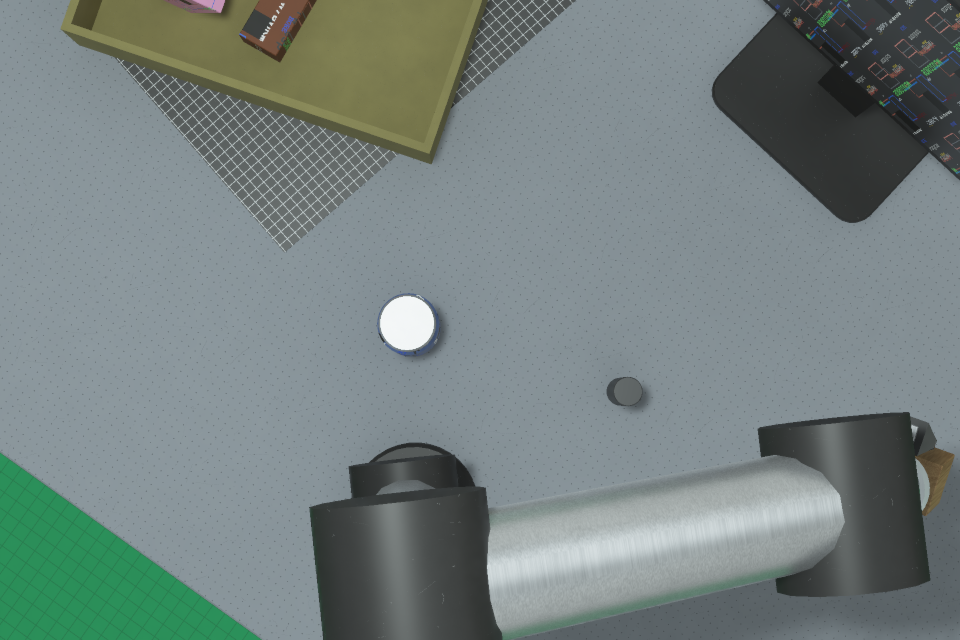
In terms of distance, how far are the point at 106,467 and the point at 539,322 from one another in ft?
1.59

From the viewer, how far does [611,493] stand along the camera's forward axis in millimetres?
959

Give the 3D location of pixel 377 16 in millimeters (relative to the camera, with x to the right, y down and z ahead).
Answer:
(-110, -325, 1702)

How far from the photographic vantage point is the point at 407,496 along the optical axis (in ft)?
2.98

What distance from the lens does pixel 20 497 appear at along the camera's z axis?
2434mm

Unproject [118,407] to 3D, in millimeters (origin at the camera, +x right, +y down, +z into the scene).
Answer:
(-384, 93, 1685)

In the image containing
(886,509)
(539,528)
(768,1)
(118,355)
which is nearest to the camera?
(539,528)

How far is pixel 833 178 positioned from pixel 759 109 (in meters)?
0.11

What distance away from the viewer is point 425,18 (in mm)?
1702

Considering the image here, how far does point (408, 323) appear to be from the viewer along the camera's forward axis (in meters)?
1.59

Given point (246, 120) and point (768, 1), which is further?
point (246, 120)

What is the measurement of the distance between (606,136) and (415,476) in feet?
1.51

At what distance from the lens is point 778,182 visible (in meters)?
1.70

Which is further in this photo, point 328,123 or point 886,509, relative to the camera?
point 328,123

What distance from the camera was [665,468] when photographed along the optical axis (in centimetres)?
168.1

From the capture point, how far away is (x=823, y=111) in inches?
66.51

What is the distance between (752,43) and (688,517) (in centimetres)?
85.8
